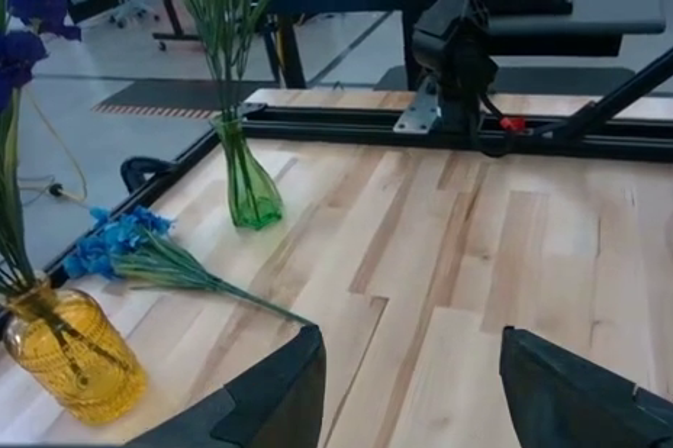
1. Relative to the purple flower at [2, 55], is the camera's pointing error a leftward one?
no
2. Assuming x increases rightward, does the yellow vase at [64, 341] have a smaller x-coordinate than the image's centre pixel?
yes
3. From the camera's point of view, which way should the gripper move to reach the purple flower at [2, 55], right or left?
left
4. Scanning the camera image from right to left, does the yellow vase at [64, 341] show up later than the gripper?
yes
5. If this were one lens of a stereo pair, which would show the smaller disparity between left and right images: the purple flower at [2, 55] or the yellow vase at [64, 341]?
the yellow vase
